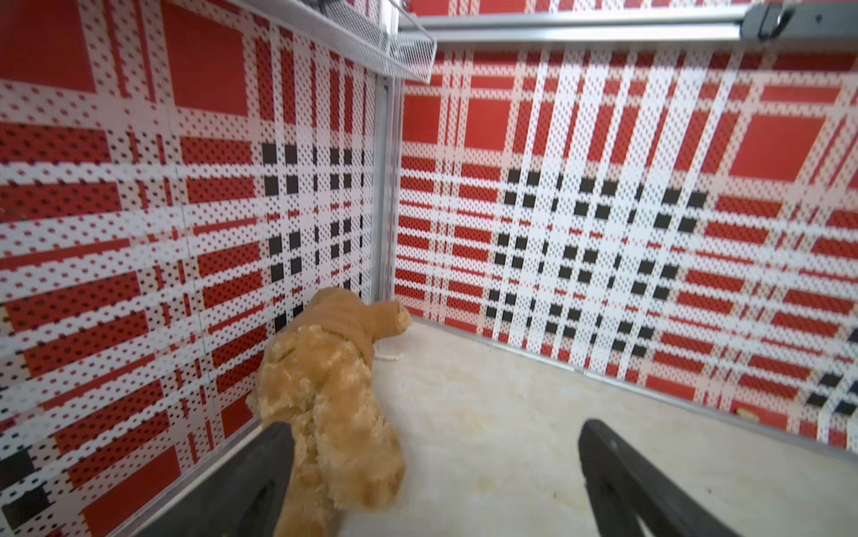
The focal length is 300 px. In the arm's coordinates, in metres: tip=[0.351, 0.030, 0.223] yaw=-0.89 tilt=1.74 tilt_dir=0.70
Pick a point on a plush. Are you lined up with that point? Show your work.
Plush: at (325, 395)
Spot straight below the gripper: below the picture
Error right in the picture ≈ -0.079 m
Error up in the picture ≈ 0.147 m
Picture right, in the arm's axes = (cos(yaw), sin(yaw)) = (cos(-0.89), sin(-0.89)) = (0.629, -0.777)
Picture up, in the arm's axes = (-sin(yaw), cos(yaw)) = (0.777, 0.629)
Move = error right × picture right + error up × picture up = -0.079 × (0.629, -0.777) + 0.147 × (0.777, 0.629) = (0.065, 0.154) m
New position = tip + move = (0.351, 0.030) + (0.065, 0.154) = (0.416, 0.184) m
Distance to move = √(0.065² + 0.154²) = 0.167 m
Lined up (within 0.02 m)? 0.167 ≥ 0.02, so no
